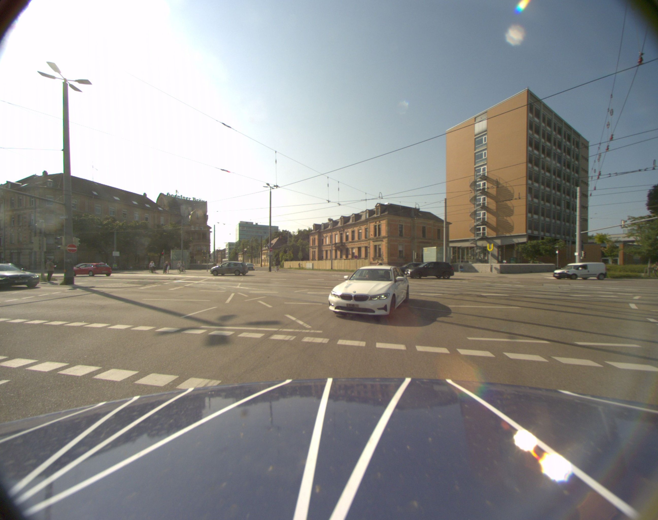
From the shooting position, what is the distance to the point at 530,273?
1337 inches

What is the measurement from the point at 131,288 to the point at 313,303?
12575 millimetres

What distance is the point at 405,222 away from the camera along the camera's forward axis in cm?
4751

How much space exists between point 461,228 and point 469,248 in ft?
18.7

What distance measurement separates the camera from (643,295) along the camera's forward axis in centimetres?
1199

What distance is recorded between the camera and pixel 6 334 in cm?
564

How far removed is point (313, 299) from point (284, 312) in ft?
8.54

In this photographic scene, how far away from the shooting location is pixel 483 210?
56086 millimetres

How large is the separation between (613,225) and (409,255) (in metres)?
27.3

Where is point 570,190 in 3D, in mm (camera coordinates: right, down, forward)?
(65216, -19544, 62803)

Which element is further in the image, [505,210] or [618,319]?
[505,210]

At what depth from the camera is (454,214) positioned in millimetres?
62295

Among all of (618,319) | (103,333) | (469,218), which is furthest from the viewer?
(469,218)

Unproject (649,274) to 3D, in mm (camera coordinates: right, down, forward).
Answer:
(38716, 1476, 27999)

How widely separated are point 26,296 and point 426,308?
1903 centimetres

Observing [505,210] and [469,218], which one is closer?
[505,210]

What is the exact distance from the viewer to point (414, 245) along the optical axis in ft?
158

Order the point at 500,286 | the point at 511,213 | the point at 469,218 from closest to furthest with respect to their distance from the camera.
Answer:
1. the point at 500,286
2. the point at 511,213
3. the point at 469,218

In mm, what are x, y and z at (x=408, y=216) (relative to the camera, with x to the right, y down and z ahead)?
(15959, -9334, 47343)

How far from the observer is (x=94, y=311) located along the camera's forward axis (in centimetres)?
799

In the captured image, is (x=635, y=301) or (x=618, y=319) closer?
(x=618, y=319)

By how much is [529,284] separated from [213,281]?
25.6 m

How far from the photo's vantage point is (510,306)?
29.8ft
